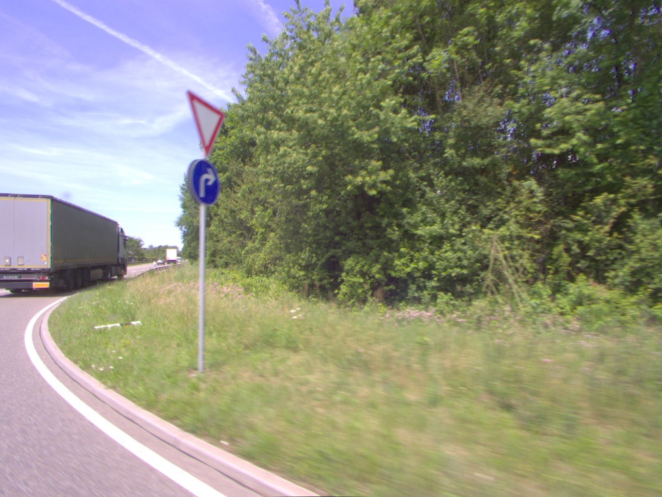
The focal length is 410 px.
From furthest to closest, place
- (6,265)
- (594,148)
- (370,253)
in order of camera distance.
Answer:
1. (6,265)
2. (370,253)
3. (594,148)

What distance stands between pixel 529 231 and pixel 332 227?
5408 mm

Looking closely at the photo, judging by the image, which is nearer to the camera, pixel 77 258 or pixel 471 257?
pixel 471 257

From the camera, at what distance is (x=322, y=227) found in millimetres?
13151

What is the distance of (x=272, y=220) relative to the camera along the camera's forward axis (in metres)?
20.6

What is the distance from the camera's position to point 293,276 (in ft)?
51.1

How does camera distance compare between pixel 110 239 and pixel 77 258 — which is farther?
pixel 110 239

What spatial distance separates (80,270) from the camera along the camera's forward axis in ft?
66.2

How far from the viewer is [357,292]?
11.9 meters

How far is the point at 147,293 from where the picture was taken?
43.9ft

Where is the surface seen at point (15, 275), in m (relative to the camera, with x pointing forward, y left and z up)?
(15.58, 12.44, -1.02)

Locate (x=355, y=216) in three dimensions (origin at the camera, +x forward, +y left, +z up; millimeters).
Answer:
(12507, -755, 938)

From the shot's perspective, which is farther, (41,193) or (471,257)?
(41,193)

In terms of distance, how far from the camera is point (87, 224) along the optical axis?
21.0 m

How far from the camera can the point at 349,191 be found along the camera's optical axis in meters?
11.1

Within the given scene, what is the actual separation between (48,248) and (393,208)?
13.6 m

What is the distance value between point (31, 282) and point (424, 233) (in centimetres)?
1865

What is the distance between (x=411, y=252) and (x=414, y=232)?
550mm

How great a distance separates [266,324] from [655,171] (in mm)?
9029

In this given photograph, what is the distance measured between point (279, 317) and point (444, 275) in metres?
4.88

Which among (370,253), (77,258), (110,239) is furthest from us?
(110,239)

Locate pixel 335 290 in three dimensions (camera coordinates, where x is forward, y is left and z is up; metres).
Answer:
(13.41, -0.17, -1.32)

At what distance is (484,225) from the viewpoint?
11.1m
